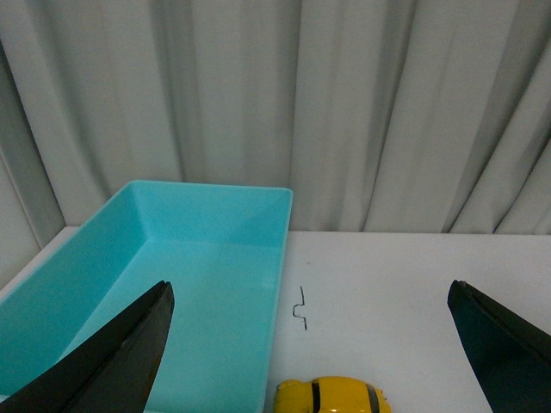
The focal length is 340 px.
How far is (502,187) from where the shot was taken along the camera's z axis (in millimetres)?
533

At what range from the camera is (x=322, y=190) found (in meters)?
0.537

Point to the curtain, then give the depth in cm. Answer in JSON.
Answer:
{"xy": [343, 113], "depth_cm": 45.8}

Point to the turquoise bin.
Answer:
[215, 216]

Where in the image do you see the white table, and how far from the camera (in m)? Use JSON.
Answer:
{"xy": [413, 292], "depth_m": 0.469}

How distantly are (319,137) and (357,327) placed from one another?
0.836 feet

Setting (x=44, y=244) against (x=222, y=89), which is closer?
(x=222, y=89)

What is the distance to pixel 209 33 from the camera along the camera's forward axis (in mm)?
408

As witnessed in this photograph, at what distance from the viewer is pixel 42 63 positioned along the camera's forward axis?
0.424 metres

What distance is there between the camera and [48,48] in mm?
420

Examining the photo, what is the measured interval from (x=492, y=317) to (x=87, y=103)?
1.743ft

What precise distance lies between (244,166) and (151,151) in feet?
0.447

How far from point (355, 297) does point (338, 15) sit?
34.8 centimetres

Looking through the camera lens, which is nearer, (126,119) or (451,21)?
(451,21)

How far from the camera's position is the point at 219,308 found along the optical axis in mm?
433

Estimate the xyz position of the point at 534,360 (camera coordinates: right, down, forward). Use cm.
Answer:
(5.5, 3.1, 7.2)

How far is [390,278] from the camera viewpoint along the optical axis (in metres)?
0.492

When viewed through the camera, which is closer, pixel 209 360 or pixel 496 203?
pixel 209 360

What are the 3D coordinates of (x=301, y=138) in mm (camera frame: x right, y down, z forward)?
(37, -102, 478)

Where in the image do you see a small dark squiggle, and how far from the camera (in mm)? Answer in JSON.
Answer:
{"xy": [302, 298], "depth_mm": 456}

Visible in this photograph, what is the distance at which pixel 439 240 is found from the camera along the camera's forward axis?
0.573 m

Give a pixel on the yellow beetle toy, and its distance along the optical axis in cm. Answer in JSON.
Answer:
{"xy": [331, 396], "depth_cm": 30.3}
